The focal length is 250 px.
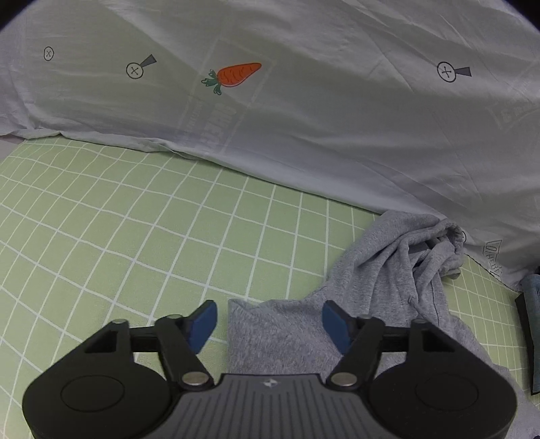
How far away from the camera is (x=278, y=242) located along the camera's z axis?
0.918 ft

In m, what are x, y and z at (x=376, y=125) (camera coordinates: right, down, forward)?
(0.142, -0.161, 0.287)

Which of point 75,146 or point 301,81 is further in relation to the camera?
point 75,146

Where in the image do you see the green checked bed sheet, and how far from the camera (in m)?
(142, 220), 0.252 m

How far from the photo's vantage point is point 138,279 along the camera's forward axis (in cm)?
21.3

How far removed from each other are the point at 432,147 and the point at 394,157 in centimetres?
6.4

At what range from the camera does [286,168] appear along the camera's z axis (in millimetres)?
339

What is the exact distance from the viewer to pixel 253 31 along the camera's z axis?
0.673 feet

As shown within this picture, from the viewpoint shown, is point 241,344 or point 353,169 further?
point 353,169

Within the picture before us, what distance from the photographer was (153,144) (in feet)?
1.030

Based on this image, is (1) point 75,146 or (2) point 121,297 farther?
(1) point 75,146

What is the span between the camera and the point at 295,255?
27.5cm

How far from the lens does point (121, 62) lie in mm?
225

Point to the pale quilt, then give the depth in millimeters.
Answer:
(304,118), 297 millimeters

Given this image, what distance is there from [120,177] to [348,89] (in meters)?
0.307

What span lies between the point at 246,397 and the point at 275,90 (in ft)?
1.037

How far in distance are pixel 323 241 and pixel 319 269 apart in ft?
0.135

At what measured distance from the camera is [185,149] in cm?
31.5

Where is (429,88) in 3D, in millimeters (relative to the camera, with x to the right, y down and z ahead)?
(197, -195, 218)
